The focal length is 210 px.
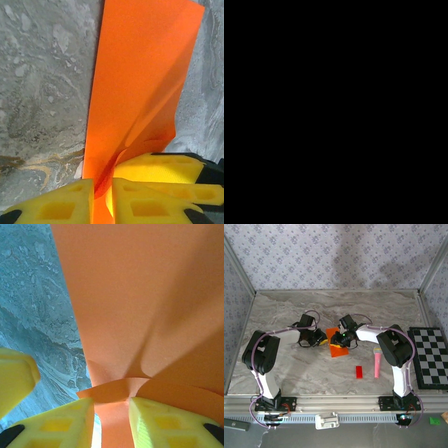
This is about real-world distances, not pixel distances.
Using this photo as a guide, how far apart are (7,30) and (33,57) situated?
13 millimetres

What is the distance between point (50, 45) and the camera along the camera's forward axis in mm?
79

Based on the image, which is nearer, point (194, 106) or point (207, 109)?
point (194, 106)

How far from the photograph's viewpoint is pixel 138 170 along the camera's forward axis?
0.142 metres

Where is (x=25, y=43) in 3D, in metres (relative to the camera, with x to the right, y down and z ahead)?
(-0.031, -0.025, 0.072)

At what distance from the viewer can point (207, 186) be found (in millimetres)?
113

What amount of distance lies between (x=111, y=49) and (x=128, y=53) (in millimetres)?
13

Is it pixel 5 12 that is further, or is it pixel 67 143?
pixel 67 143

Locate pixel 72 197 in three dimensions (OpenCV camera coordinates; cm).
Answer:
(-1.4, 3.0, 7.0)

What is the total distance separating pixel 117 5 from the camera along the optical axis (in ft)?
0.309

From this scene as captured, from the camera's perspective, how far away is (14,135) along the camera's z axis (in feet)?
0.269

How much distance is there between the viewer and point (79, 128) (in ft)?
0.350

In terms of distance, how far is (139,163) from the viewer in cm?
14.5

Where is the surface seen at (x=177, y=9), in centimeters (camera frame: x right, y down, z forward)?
(4.0, -6.3, 12.6)

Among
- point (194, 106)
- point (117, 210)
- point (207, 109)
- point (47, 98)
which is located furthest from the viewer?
point (207, 109)

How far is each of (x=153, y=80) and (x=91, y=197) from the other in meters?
0.087

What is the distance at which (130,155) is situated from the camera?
0.493ft

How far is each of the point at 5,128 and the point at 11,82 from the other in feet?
0.061

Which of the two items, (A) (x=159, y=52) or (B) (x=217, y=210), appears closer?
(B) (x=217, y=210)

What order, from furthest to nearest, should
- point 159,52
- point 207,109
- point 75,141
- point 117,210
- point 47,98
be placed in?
1. point 207,109
2. point 159,52
3. point 75,141
4. point 47,98
5. point 117,210

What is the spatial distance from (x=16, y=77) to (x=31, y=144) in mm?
32

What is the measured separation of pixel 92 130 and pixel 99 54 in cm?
4.1

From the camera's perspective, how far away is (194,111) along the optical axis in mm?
212
